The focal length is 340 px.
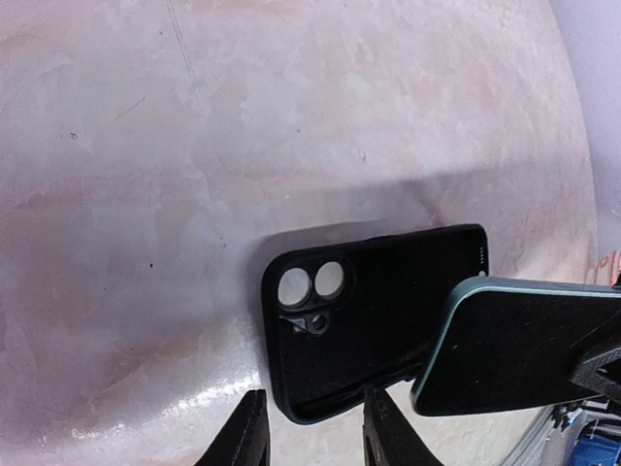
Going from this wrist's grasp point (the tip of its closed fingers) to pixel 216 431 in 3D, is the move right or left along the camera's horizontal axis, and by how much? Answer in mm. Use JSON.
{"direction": "left", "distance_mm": 40}

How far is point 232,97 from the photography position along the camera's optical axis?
126 mm

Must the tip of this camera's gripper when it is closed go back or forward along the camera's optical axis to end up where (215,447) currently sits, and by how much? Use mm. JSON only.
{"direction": "back", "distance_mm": 31}

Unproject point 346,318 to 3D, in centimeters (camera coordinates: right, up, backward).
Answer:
(1.6, -3.9, -15.2)

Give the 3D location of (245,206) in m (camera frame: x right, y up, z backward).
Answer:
(-0.025, 0.010, -0.129)

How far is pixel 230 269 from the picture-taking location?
12.6 centimetres

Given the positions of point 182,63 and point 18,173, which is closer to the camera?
point 18,173

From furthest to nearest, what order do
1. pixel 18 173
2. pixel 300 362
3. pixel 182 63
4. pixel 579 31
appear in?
pixel 579 31 → pixel 300 362 → pixel 182 63 → pixel 18 173

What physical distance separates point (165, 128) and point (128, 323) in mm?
71

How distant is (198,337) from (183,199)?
0.167 ft

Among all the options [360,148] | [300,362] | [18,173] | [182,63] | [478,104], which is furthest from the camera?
[478,104]

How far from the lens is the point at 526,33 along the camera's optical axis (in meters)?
0.311

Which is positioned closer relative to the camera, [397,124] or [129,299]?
[129,299]

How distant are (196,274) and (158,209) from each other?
0.089ft

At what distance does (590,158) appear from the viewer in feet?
1.497

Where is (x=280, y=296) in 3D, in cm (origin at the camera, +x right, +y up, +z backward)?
(-1.2, -2.5, -13.7)

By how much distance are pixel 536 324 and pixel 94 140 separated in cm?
17.9

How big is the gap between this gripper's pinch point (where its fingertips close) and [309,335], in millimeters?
47

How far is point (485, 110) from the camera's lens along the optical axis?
0.754 feet

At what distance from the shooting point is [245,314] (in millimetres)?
129

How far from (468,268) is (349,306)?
0.095 m

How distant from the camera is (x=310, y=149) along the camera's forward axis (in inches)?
5.72

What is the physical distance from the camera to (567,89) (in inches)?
15.41

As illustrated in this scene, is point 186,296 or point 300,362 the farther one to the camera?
point 300,362

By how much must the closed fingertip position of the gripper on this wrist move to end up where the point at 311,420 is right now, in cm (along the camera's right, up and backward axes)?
(-0.1, -3.1, -4.1)

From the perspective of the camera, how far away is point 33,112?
86 millimetres

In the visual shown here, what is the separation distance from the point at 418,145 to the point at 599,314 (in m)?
0.131
